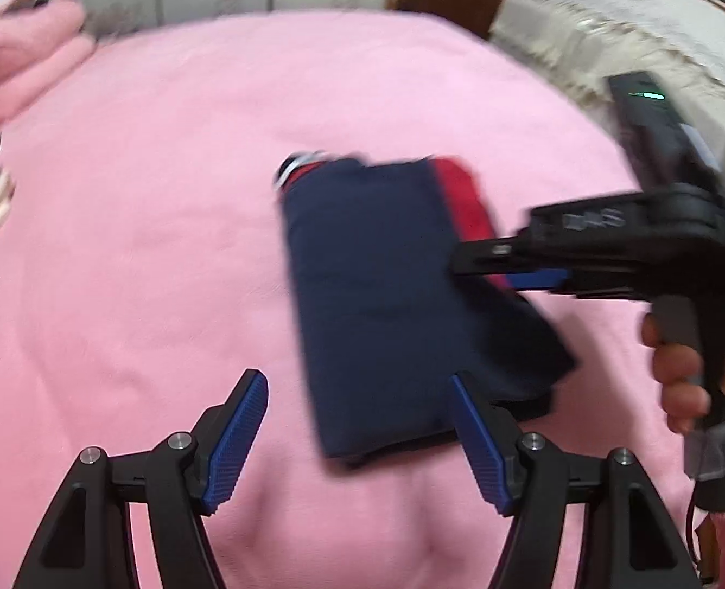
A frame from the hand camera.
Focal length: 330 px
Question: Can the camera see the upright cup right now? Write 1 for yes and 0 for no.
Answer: 0

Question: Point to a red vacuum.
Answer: not found

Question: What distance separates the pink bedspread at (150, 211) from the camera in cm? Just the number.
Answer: 24.1

